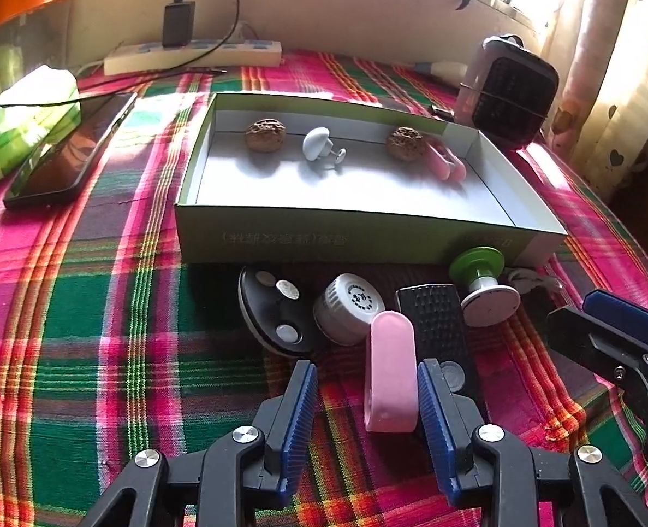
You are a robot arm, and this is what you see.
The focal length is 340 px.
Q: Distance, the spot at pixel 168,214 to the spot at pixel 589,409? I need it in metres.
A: 0.268 metres
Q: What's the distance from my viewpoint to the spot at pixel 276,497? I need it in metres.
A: 0.062 metres
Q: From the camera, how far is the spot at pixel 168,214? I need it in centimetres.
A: 18.1 centimetres
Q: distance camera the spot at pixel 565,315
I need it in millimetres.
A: 102 millimetres
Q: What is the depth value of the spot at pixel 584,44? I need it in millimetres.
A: 335 millimetres
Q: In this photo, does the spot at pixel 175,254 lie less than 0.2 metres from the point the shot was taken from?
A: yes
